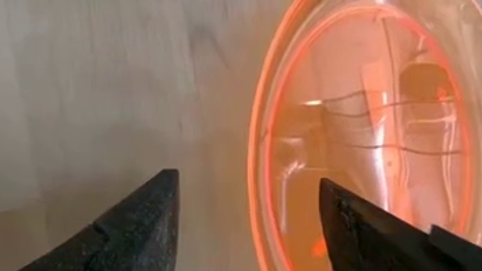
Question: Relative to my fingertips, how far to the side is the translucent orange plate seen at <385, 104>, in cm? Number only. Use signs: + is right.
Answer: 5.8

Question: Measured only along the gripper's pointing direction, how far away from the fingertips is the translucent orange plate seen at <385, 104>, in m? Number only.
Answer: 0.061

